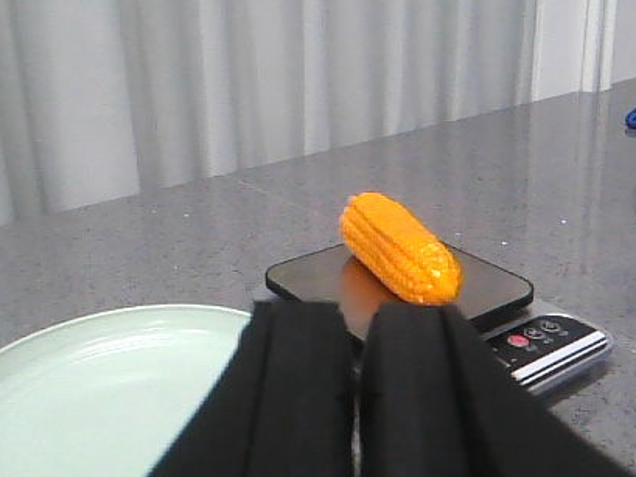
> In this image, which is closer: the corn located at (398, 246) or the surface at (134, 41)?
The corn located at (398, 246) sits closer.
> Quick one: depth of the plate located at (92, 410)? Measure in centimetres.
It's about 43.3 cm away.
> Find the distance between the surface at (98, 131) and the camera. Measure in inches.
Approximately 30.1 in.
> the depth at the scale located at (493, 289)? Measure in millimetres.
470 mm.
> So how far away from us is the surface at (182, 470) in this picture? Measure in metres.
0.077 m from the camera.
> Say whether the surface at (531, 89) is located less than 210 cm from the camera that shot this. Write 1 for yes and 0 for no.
1
